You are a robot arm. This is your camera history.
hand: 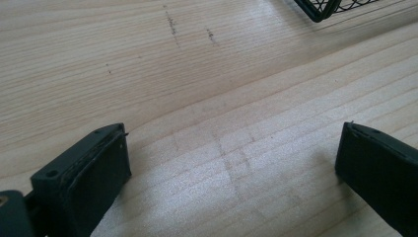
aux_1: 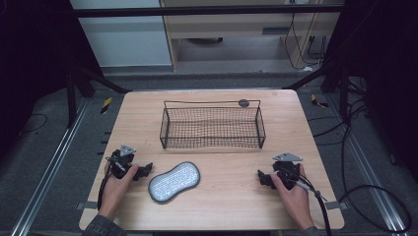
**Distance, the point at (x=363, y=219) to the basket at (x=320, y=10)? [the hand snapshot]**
Approximately 11.3 cm.

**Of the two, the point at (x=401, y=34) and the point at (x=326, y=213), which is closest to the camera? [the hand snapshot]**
The point at (x=326, y=213).

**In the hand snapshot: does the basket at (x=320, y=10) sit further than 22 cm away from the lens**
No.

